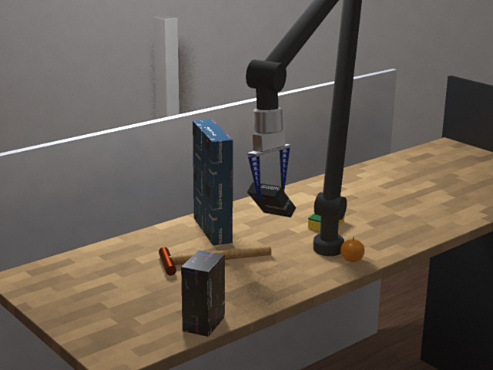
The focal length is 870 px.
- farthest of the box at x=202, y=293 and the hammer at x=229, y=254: hammer
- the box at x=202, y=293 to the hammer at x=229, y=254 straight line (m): 0.37
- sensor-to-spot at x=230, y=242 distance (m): 2.29
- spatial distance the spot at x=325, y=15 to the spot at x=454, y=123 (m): 1.30
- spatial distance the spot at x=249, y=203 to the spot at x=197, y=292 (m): 0.76
